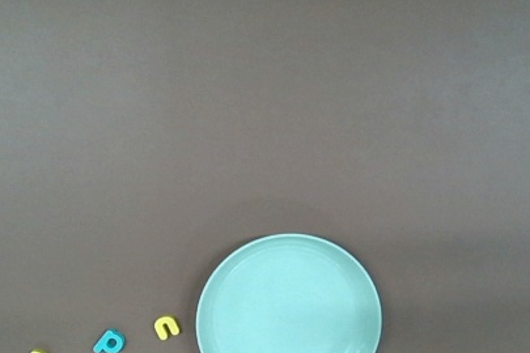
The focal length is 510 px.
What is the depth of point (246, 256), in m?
0.539
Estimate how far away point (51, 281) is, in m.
0.549
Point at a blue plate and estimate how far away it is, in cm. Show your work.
Pixel: (289, 309)
Endpoints: (196, 322), (380, 322)
Apparent size = 380 − 196 = 184 px
True size ≈ 19.6 cm
Distance from the camera = focal length × true size / apparent size = 510 × 19.6 / 184 = 54.3 cm
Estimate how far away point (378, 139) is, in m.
0.528
